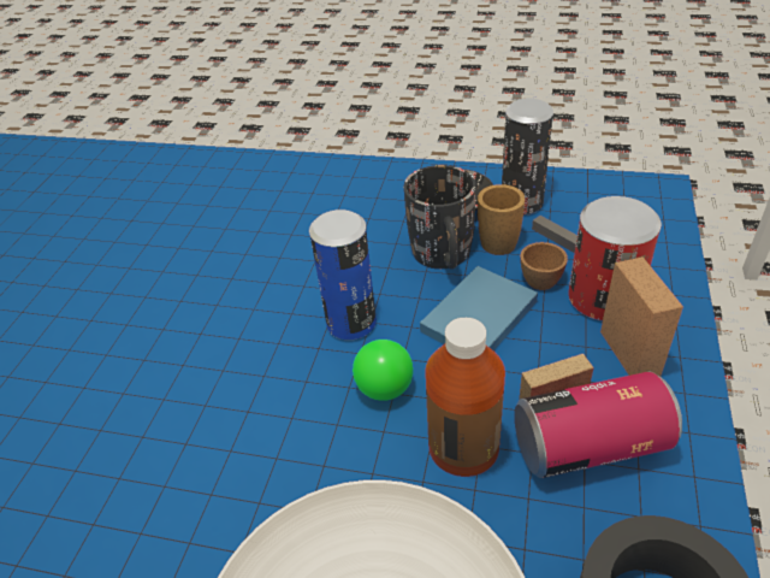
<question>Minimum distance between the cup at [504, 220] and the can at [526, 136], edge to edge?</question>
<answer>3.3 centimetres.</answer>
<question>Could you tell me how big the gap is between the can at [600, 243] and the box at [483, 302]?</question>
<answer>3.4 centimetres.</answer>
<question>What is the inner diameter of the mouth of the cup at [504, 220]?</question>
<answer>4.2 centimetres.</answer>
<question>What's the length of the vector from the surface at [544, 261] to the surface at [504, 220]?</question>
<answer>6.5 centimetres.</answer>
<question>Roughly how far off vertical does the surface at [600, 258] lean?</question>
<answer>0°.</answer>
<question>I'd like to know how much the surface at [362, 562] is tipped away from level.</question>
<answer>22°.</answer>
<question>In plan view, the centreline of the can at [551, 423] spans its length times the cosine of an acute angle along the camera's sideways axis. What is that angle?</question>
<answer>12°.</answer>
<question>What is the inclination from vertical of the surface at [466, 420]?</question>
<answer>0°.</answer>
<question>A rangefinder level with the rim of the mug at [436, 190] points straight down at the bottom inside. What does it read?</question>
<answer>8.9 centimetres.</answer>
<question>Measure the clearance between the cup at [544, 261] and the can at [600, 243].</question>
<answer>0.8 centimetres.</answer>
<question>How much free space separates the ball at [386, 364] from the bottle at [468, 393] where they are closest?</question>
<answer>3.8 centimetres.</answer>
